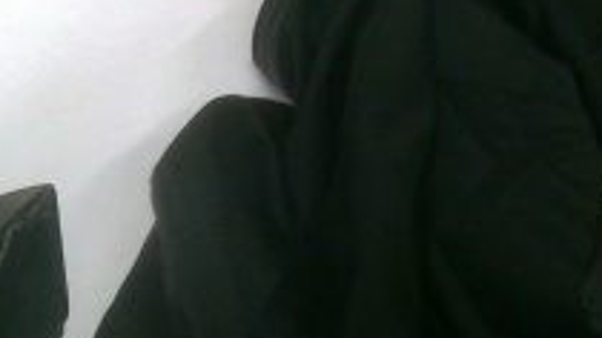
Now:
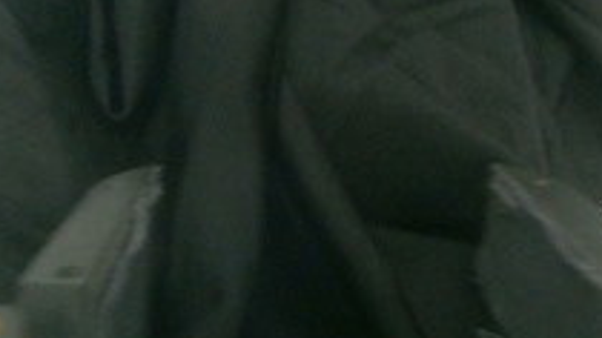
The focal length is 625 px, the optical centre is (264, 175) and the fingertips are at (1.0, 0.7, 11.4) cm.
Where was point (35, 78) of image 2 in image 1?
[236, 204]
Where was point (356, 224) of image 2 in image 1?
[489, 337]
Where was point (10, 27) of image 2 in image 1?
[216, 162]
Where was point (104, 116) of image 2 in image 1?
[285, 235]
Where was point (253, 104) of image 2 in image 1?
[410, 241]
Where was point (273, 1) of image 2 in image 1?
[424, 152]
